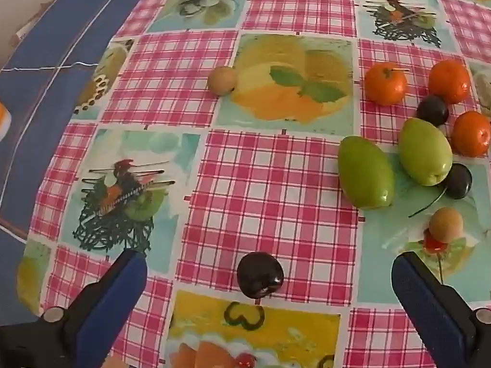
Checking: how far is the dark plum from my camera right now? I'd estimate 16.9cm.
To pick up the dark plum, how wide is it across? It's about 2.9cm across.
